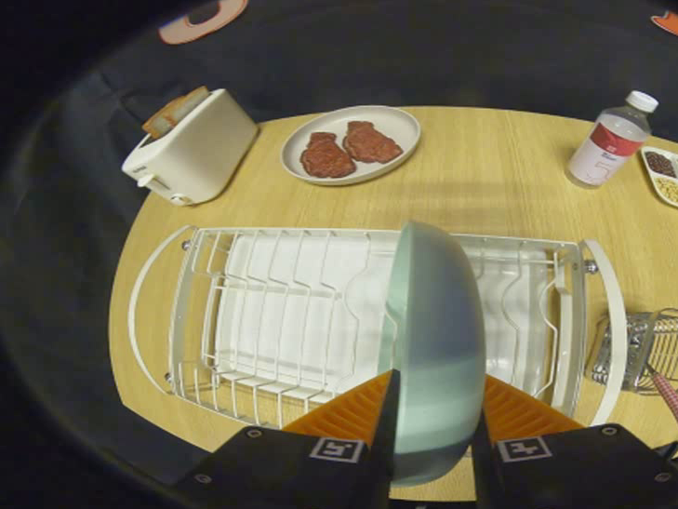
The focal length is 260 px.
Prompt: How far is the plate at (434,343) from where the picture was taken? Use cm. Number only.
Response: 8.5

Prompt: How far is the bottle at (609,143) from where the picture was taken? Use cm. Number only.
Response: 14.3

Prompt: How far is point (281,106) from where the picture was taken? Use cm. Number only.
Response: 48.6

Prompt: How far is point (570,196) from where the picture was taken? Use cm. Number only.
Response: 22.4

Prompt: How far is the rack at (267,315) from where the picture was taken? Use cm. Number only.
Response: 31.5

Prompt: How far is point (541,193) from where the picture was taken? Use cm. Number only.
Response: 24.2

